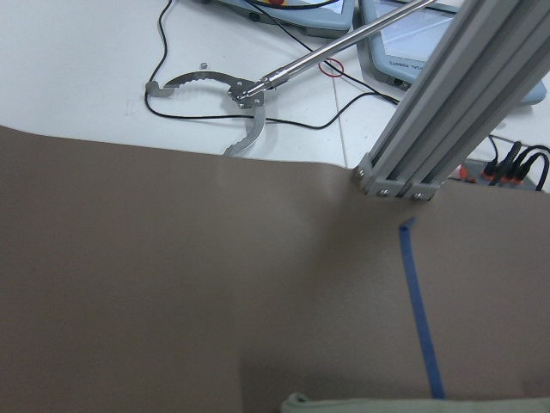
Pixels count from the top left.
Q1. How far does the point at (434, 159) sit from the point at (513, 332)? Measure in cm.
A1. About 15.1 cm, straight-line.

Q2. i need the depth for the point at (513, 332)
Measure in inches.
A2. It's about 12.5 in away.

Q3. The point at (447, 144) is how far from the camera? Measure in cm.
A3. Looks like 30.6 cm.

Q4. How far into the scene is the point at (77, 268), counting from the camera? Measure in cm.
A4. Maybe 27.0 cm.

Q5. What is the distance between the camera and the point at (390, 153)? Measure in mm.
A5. 316 mm from the camera.

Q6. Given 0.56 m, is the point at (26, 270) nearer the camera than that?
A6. yes

